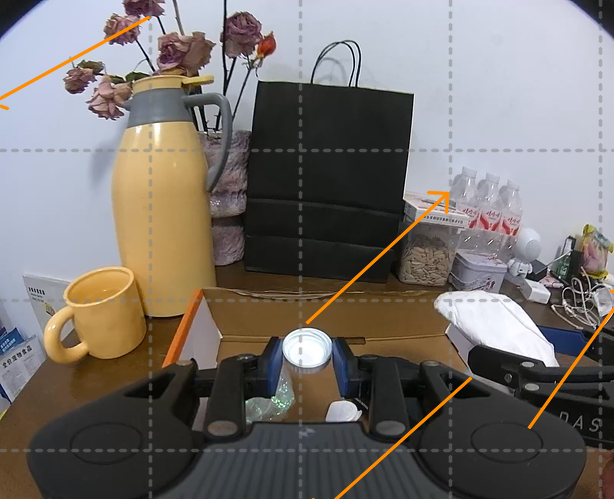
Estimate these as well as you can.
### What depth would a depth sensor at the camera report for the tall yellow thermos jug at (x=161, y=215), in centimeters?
30 cm

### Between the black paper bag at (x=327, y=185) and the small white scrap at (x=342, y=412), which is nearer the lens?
the small white scrap

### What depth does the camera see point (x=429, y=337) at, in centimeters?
35 cm

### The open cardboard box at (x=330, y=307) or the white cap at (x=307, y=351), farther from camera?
the open cardboard box

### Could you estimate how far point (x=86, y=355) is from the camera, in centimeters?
26 cm

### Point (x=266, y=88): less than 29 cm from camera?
no

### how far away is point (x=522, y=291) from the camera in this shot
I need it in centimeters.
49 cm

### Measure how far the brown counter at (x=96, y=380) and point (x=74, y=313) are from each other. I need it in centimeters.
8 cm

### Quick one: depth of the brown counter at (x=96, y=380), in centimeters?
23 cm

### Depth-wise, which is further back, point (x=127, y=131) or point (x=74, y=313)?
point (x=127, y=131)

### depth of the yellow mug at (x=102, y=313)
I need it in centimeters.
24 cm

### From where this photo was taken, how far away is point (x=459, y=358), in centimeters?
31 cm

